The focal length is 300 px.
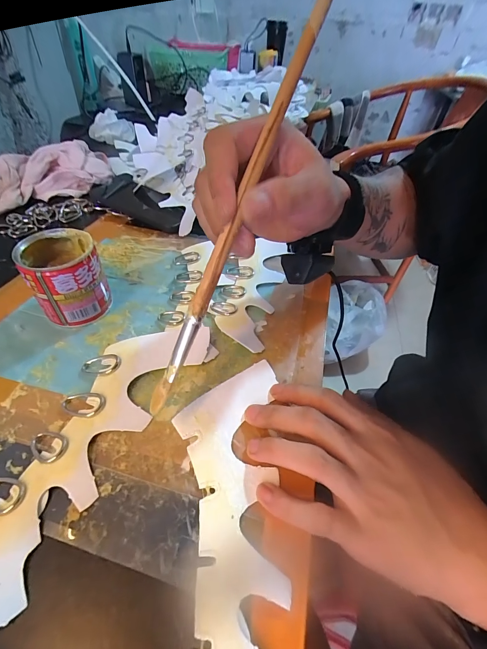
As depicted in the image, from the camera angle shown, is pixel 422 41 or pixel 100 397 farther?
pixel 422 41

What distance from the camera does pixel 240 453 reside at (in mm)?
214

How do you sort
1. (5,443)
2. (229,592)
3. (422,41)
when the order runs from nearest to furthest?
(229,592), (5,443), (422,41)

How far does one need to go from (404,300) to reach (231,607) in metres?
1.593

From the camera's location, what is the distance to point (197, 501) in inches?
7.53

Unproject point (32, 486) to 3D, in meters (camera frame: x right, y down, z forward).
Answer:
(-0.135, 0.104, 0.186)

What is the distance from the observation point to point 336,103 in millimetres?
1361

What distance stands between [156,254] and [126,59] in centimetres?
91.5

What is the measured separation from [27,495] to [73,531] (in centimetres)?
3.8

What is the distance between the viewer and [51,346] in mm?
268

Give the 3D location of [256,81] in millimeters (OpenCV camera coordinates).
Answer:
(42, -810, 990)

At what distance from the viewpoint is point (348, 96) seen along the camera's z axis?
1430 mm

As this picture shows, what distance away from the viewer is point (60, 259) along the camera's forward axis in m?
0.295

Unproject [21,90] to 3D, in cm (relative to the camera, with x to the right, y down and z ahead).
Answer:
(-53.7, -56.6, 70.4)

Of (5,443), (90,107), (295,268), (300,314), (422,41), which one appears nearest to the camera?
(5,443)

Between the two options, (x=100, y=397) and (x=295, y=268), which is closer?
(x=100, y=397)

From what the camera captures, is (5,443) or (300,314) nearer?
(5,443)

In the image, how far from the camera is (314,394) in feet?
0.734

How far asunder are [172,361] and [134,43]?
1.672m

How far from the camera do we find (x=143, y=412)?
0.228 meters

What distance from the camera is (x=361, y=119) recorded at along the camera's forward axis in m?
1.466

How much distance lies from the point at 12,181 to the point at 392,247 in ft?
1.826

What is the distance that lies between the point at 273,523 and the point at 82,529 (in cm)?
11.7
